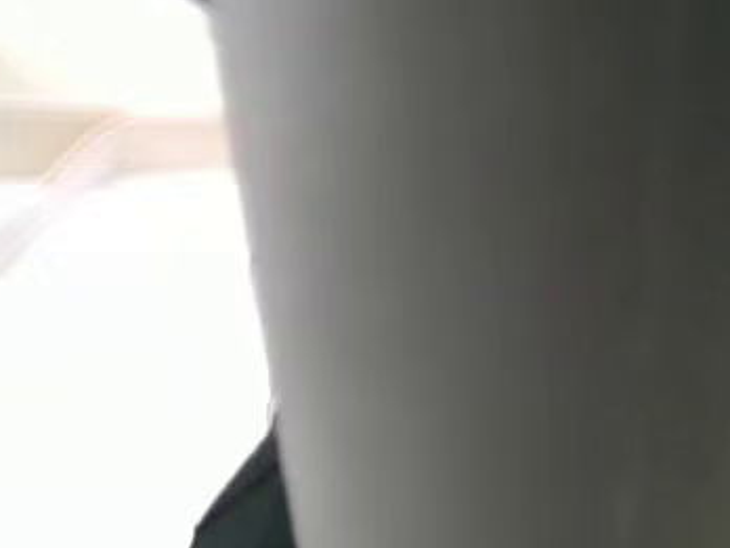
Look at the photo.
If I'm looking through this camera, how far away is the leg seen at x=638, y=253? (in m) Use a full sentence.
Judging by eye, the leg seen at x=638, y=253 is 0.048 m from the camera.

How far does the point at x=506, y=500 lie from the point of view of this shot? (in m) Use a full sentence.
The z-distance from the camera to the point at x=506, y=500 is 0.056 m.

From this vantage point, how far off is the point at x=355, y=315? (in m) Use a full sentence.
From the viewpoint of this photo, the point at x=355, y=315 is 0.058 m away.

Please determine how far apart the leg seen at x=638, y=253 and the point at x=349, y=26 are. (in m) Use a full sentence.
As the crow flies, the leg seen at x=638, y=253 to the point at x=349, y=26 is 0.022 m.

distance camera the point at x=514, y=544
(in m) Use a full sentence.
The distance from the camera to the point at x=514, y=544 comes out to 0.057 m.

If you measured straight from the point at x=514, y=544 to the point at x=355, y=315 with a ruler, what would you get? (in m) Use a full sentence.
A string stretched from the point at x=514, y=544 to the point at x=355, y=315 would measure 0.019 m.

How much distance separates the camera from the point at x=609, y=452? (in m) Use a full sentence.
The point at x=609, y=452 sits 0.053 m from the camera.

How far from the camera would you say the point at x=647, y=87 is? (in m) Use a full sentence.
The estimated depth of the point at x=647, y=87 from the camera is 0.046 m.

